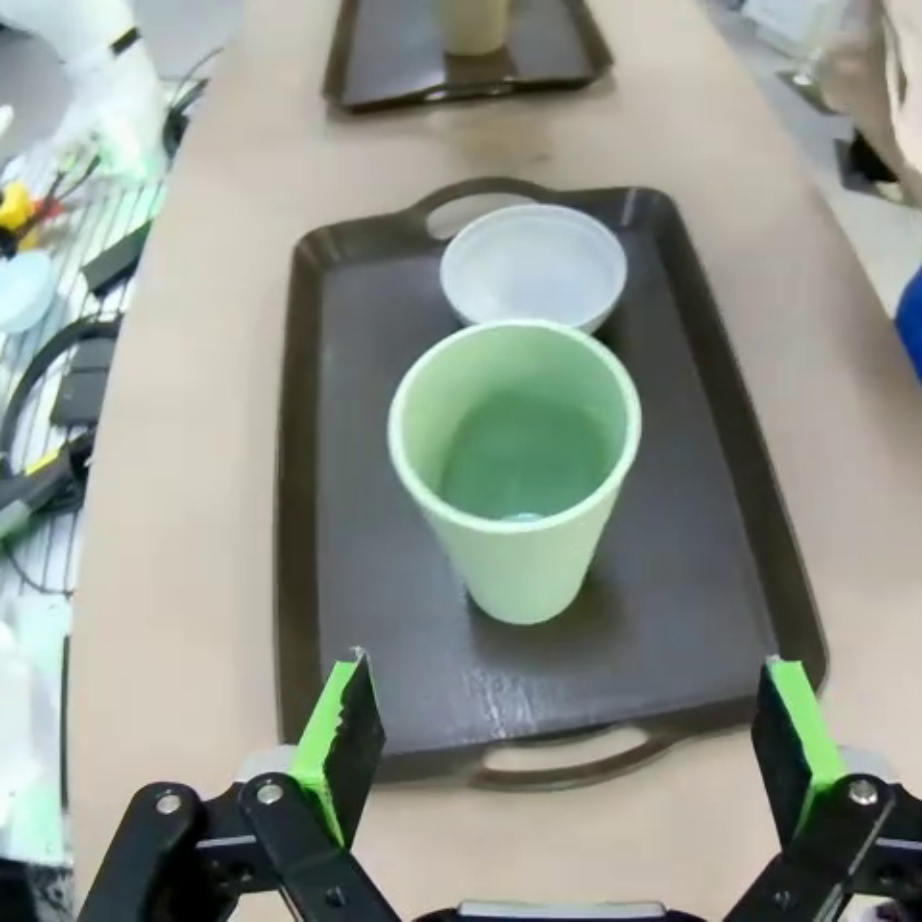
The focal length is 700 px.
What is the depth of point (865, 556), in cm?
39.5
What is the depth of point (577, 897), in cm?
30.8
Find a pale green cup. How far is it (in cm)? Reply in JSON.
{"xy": [517, 421], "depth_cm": 30.9}
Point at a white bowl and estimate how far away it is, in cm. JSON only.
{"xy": [525, 260], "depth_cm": 45.5}
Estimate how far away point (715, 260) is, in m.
0.503
